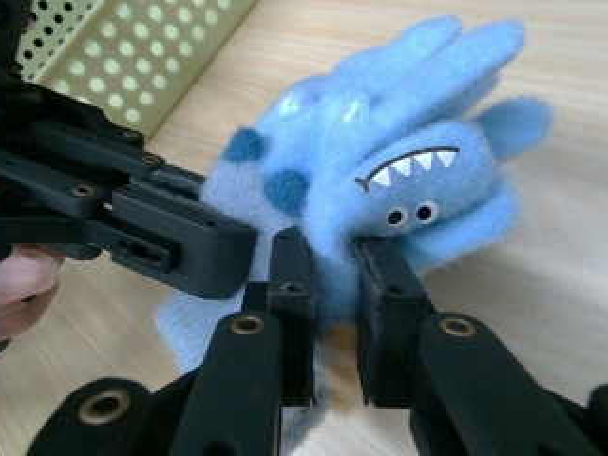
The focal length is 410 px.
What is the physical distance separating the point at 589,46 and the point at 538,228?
89 millimetres

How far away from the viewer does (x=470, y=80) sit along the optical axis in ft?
0.280

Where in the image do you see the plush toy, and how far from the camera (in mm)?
[398, 179], 84 mm

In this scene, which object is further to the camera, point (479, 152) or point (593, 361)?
point (593, 361)

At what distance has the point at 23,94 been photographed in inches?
5.84

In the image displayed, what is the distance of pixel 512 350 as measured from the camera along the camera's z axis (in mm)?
146

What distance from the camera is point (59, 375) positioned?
23.6 cm

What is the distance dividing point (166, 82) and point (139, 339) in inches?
6.96

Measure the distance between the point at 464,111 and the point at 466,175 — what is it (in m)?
0.018

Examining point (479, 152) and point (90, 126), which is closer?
point (479, 152)

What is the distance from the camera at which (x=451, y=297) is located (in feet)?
0.534

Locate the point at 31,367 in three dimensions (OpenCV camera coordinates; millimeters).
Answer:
(-170, 87, 249)

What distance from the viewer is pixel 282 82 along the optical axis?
0.262 metres

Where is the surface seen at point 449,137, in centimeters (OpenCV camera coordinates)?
(2.8, -1.8, 8.2)

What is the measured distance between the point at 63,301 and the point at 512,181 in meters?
0.268

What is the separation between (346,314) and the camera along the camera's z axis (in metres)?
0.089

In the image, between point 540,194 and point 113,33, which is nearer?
point 540,194

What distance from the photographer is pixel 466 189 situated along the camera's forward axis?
0.085m
